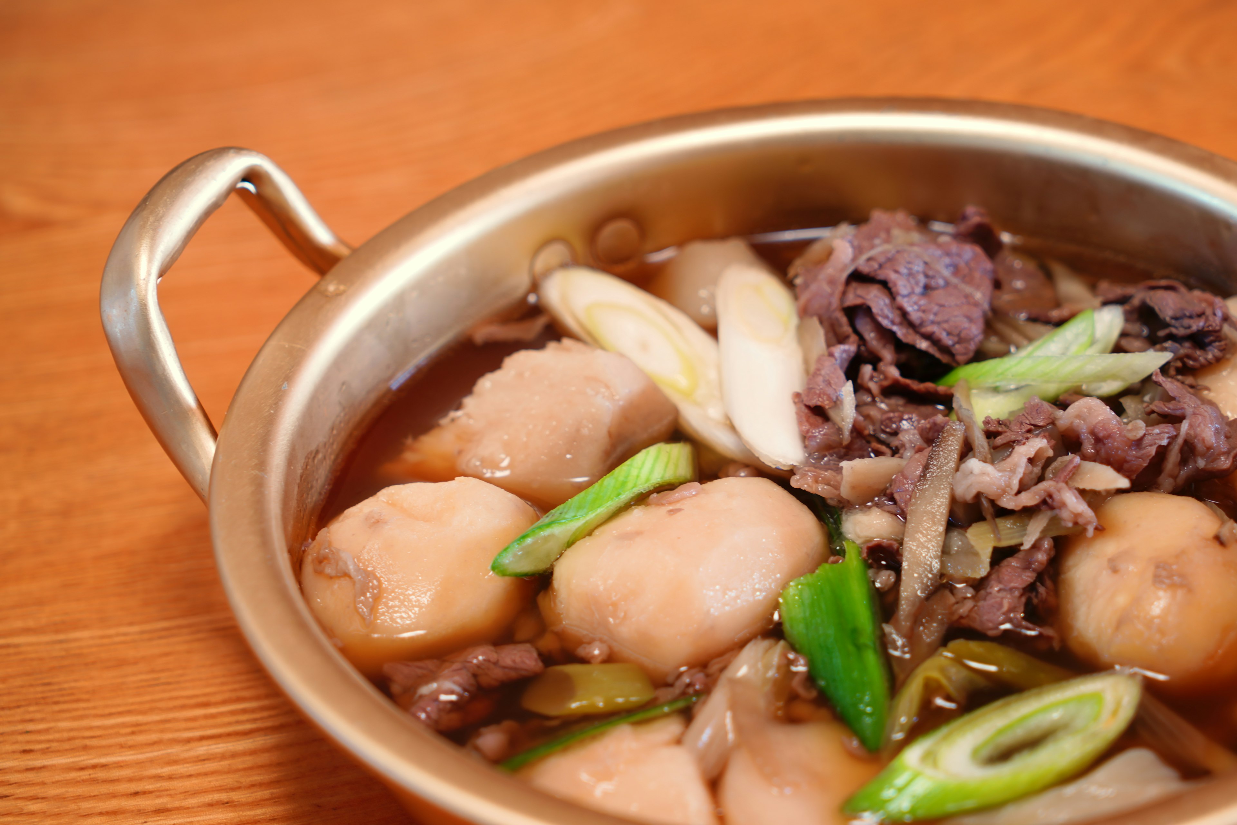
Work out how long the boiled potato-like chunk near (684, 574) is. Tell me briefly.
Answer: Roughly 5.0 cm.
Tell me the actual length of the green scallion piece near (1055, 371). Tell me briefly.
Answer: Approximately 4.5 cm.
How much is the width of the steam-cooked meat near (902, 286)? Tell me briefly.
Answer: Around 4.0 cm, I'd say.
Whats the length of the pale round dumpling-like piece near (546, 423)
Tell me briefly.
Answer: Probably 5.6 cm.
Which is nearer to us in this shot, the shredded vegetable near (594, 509) or the white leek slice near (648, 345)? Answer in a sentence.
Answer: The shredded vegetable is closest.
